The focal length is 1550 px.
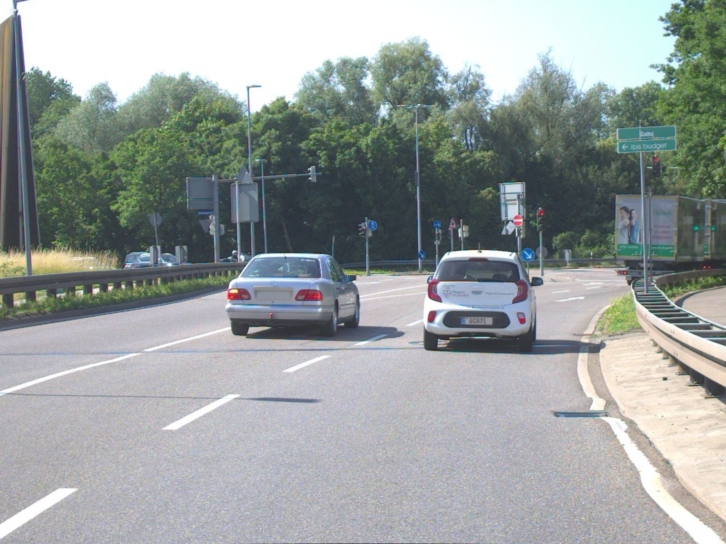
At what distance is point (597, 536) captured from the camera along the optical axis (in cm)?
828

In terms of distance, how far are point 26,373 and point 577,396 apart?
21.0ft

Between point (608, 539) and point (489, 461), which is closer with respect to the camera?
point (608, 539)

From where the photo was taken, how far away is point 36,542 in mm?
7916

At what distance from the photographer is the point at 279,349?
73.4 feet

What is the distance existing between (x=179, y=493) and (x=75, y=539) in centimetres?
155

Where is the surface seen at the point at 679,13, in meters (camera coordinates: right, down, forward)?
(12.34, -9.99, 60.56)

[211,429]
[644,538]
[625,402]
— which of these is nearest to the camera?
[644,538]

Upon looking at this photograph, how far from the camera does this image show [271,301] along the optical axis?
81.9 ft

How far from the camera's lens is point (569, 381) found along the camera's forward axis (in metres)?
17.7

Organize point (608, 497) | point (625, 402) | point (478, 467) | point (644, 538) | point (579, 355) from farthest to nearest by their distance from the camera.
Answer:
point (579, 355), point (625, 402), point (478, 467), point (608, 497), point (644, 538)

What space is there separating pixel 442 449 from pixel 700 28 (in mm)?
49716

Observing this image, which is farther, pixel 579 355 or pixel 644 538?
pixel 579 355

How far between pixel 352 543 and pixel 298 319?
1696 centimetres

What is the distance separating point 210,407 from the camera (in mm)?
14342

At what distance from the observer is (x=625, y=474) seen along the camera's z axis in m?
10.4

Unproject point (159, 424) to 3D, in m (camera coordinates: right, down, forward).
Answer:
(-1.70, 1.27, 12.99)

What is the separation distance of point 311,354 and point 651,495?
12303 millimetres

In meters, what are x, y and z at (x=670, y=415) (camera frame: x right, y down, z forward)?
(2.65, 1.23, 13.39)

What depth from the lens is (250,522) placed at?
335 inches

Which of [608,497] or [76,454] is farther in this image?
[76,454]

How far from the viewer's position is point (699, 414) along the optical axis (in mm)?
13029

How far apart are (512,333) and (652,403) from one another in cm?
766
